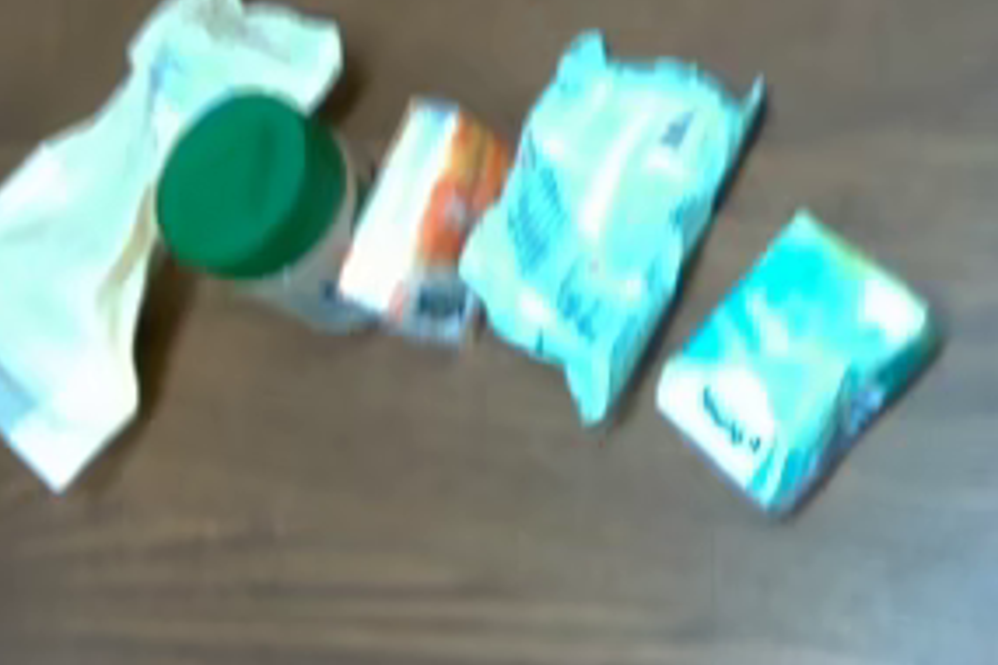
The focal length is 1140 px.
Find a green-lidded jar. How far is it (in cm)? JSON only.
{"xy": [260, 180], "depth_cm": 38.5}
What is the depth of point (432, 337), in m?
0.410
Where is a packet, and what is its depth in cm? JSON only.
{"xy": [635, 131], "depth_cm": 39.9}
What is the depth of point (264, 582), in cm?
42.7
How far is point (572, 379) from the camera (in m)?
0.366
